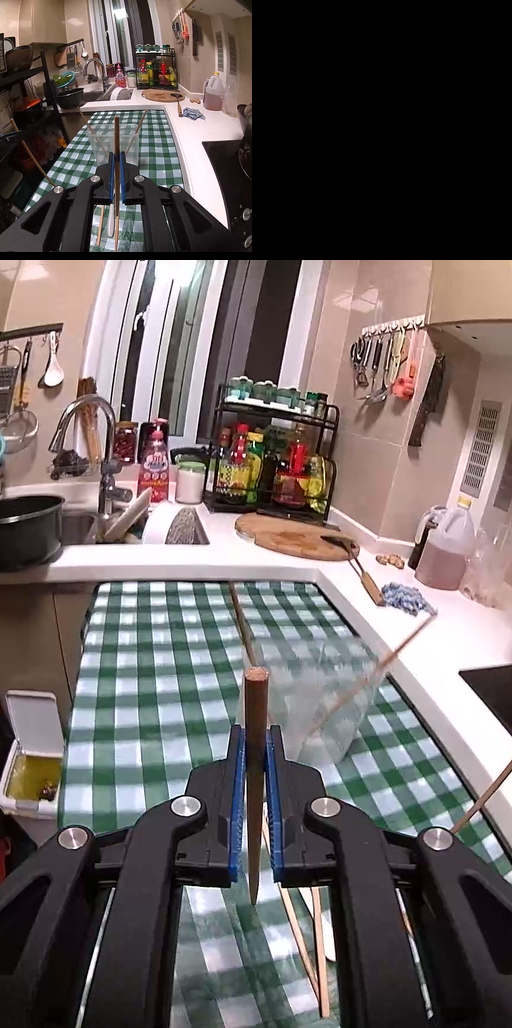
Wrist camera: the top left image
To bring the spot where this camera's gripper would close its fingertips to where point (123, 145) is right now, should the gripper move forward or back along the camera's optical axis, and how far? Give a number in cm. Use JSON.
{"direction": "forward", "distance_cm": 20.8}

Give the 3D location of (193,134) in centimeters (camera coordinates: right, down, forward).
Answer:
(27.9, 3.6, 43.7)

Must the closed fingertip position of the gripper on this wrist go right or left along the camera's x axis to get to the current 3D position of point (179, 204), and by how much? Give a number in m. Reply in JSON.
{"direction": "right", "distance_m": 0.042}

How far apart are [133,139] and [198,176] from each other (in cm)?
22.0

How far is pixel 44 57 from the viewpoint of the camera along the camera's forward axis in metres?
0.611

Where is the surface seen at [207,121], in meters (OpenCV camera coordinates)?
(0.425, -0.021, 0.514)

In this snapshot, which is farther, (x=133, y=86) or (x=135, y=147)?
(x=133, y=86)

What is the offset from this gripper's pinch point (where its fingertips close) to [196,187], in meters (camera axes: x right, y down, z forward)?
(0.200, 0.120, 0.114)

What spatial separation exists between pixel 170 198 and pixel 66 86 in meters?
1.375

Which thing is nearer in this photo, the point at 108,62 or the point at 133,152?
the point at 133,152

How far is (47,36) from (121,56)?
2.830ft

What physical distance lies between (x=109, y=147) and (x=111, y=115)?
17.53 inches

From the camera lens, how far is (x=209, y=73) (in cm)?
65.9

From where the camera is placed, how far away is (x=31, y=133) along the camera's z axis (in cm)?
63.2

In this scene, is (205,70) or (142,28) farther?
(142,28)

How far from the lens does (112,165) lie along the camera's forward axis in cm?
10.0

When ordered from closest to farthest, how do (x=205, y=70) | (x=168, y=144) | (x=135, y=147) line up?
(x=135, y=147), (x=168, y=144), (x=205, y=70)

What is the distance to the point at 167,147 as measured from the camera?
472 mm

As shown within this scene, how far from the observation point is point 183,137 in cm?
42.7

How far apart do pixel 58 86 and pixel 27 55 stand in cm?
62.4

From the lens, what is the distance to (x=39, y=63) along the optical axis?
0.899 m

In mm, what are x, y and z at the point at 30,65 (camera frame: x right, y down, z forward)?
(-642, -425, 537)

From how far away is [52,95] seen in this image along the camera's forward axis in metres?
0.770

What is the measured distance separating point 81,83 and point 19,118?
0.891 meters

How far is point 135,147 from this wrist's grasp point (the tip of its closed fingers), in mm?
218

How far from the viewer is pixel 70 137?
1004mm

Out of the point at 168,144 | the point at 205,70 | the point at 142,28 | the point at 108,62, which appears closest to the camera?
the point at 168,144
